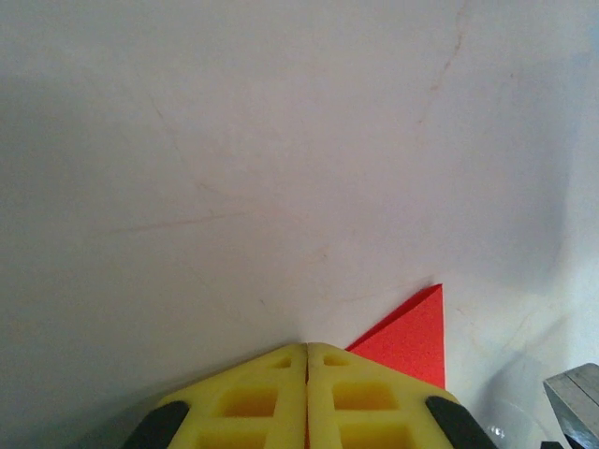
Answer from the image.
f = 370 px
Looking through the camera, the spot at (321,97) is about 84 mm away.
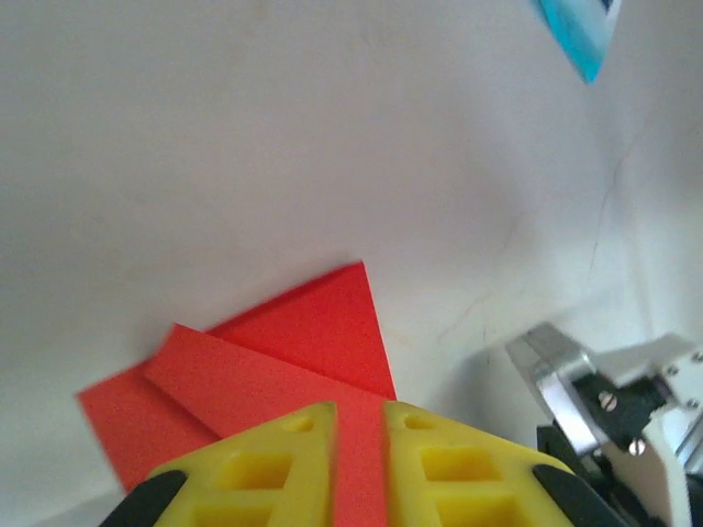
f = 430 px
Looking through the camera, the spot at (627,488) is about 171 mm away.
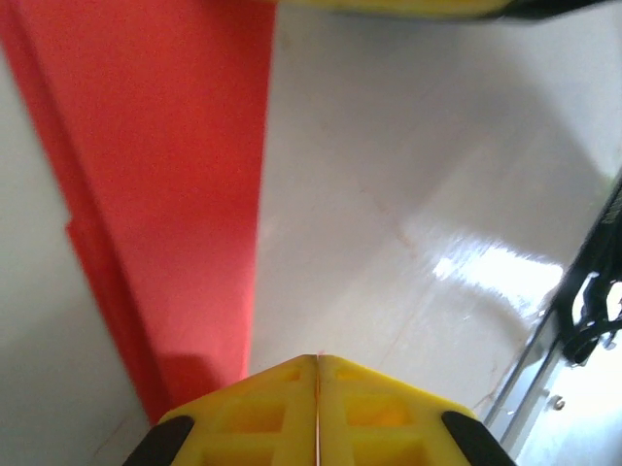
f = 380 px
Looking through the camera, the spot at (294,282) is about 108 mm away.
